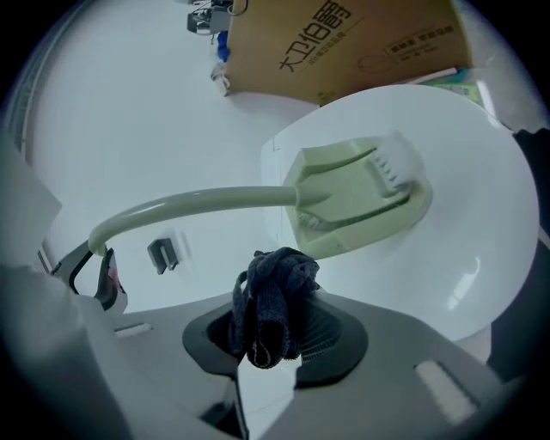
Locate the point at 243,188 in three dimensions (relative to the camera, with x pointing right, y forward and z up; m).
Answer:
(-0.024, 0.099, 0.028)

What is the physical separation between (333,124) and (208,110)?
641 mm

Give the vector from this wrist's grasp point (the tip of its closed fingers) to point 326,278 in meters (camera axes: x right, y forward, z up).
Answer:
(0.125, 0.165, -0.072)

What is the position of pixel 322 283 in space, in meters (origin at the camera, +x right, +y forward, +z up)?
(0.117, 0.288, -0.145)

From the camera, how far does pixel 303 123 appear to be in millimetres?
236

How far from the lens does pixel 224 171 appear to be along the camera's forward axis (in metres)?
0.595

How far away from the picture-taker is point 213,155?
21.78 inches

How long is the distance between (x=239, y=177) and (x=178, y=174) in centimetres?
30.6

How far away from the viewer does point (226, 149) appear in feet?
1.851

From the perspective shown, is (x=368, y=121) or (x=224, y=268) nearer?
(x=368, y=121)

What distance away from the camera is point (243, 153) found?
59.5cm

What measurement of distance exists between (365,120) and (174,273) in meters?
1.018

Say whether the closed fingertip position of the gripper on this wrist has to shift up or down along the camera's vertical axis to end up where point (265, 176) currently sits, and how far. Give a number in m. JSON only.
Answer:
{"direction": "up", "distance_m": 0.247}

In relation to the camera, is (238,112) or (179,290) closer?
(238,112)

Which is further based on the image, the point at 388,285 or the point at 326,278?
the point at 326,278

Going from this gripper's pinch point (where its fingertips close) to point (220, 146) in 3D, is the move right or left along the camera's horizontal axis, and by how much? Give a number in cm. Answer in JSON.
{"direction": "left", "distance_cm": 25.5}

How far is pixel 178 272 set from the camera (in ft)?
2.188

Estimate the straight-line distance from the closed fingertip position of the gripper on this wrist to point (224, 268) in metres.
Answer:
0.761

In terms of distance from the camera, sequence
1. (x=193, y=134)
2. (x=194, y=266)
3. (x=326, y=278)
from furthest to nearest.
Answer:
(x=194, y=266)
(x=193, y=134)
(x=326, y=278)

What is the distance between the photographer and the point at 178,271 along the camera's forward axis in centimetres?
66.4

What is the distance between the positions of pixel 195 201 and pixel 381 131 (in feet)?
0.688

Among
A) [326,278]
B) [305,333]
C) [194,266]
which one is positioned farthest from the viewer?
[194,266]

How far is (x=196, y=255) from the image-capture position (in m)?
0.678

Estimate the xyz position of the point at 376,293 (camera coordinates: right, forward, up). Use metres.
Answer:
(0.153, 0.149, -0.104)

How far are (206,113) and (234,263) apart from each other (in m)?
0.842

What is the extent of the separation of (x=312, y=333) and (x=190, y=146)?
750 mm

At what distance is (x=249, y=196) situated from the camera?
99 millimetres
